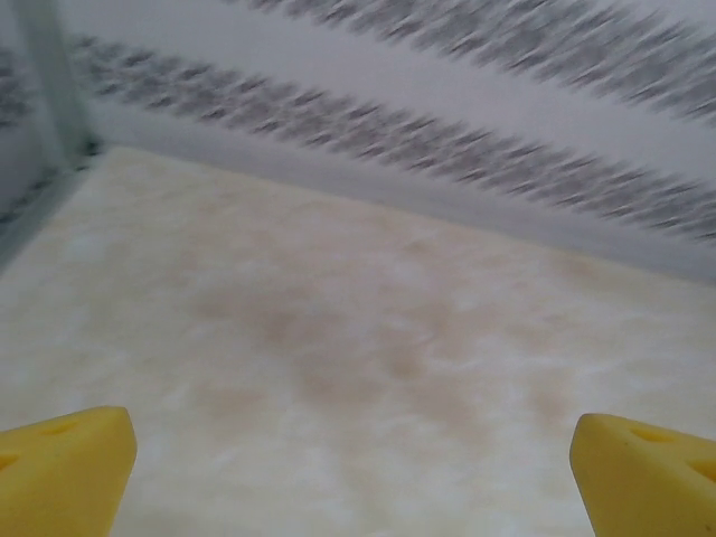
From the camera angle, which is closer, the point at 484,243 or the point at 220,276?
the point at 220,276

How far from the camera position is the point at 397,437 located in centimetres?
34.0

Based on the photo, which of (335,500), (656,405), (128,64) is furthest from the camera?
(128,64)

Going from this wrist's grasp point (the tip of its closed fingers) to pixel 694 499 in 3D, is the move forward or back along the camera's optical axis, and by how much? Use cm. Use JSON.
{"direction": "back", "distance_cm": 3.1}

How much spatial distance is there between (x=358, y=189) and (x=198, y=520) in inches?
14.52

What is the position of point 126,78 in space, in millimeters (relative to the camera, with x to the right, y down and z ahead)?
(-239, -207, 467)

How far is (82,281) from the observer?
0.38 meters

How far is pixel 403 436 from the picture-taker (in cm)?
34.1

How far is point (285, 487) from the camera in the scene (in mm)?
303

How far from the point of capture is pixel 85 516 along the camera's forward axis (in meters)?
0.08

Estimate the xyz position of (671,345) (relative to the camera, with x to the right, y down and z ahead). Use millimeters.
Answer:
(338, 77, 458)

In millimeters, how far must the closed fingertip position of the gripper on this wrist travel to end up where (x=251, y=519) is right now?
240

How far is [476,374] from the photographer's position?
0.39m

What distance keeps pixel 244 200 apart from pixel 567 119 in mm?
344

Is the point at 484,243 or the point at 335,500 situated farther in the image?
the point at 484,243

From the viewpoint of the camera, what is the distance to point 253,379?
13.74 inches

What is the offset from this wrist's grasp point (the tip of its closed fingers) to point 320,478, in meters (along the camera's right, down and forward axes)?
(-0.022, 0.112, 0.217)

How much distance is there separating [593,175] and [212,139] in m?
0.43

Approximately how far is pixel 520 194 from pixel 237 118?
333 millimetres

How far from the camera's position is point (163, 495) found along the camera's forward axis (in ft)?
0.94

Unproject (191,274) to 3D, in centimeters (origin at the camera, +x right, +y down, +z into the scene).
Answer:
(-14.6, 0.2, 40.3)

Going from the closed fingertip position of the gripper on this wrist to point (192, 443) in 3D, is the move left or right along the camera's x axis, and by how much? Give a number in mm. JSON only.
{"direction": "left", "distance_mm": 112}

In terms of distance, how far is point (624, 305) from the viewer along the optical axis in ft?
1.58

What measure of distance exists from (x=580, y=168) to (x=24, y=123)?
1.922ft

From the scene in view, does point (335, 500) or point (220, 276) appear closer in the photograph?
point (335, 500)

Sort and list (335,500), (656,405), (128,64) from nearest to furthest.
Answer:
1. (335,500)
2. (656,405)
3. (128,64)

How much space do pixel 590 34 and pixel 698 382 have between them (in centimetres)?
34.9
